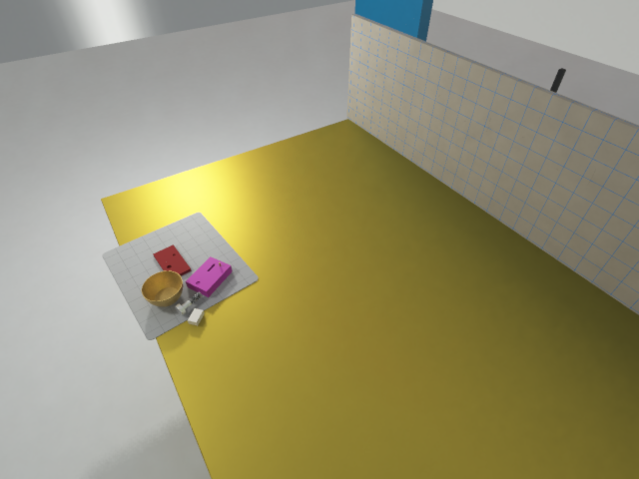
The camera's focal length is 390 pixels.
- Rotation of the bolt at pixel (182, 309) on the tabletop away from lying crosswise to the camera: 51°
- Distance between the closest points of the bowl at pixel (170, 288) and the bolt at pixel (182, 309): 0.5 inches
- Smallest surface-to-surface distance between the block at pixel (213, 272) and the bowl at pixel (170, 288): 0.4 inches
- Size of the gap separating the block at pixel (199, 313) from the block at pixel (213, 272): 1.9 inches
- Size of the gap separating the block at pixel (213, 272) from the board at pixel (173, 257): 1.2 inches
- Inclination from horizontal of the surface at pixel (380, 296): 0°
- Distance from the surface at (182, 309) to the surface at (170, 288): 4.1 inches
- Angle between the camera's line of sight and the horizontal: 44°
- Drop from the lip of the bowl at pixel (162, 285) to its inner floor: 1.8 inches
